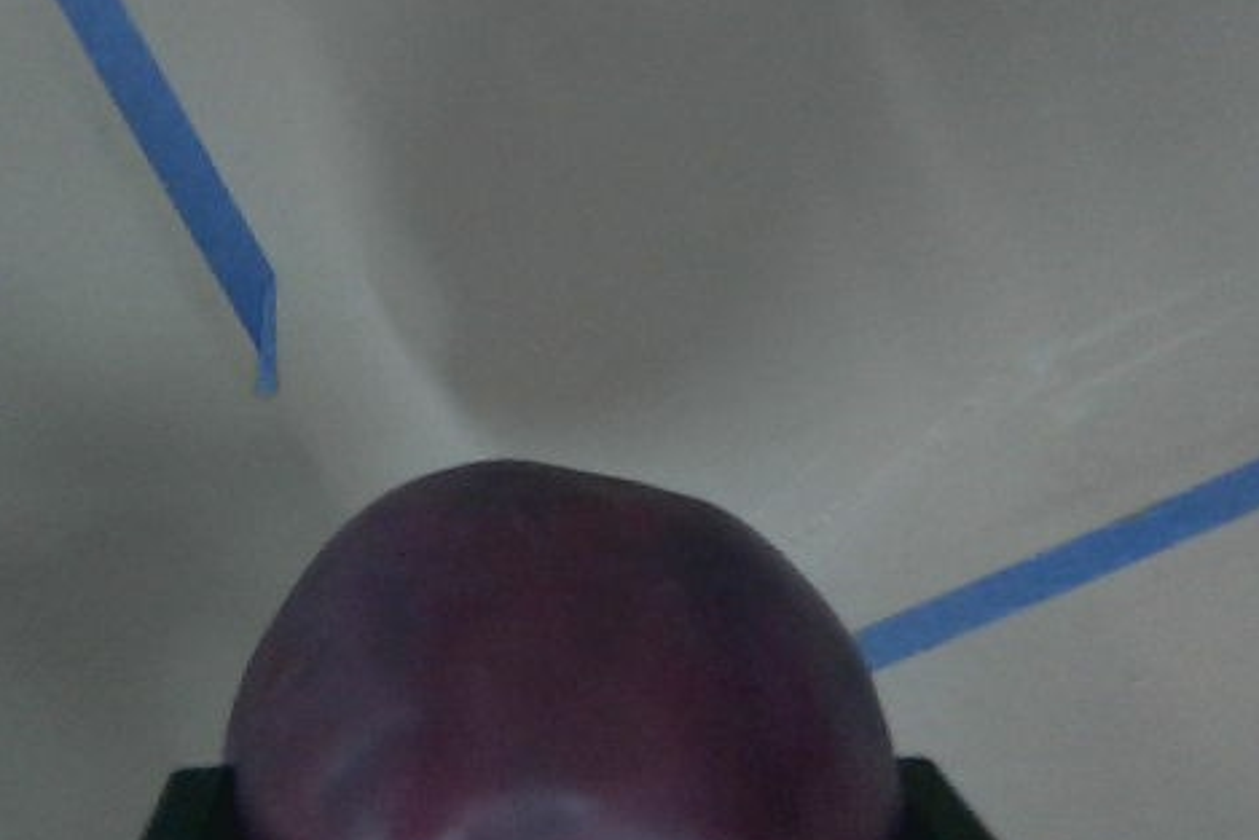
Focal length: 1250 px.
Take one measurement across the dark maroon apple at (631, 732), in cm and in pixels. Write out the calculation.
True size ~ 7.7 cm
Edge pixels: (229, 732), (884, 732)
Apparent size = 884 - 229 = 655 px
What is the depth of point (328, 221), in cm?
21.9
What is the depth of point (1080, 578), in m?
0.234
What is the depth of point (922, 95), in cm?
20.9
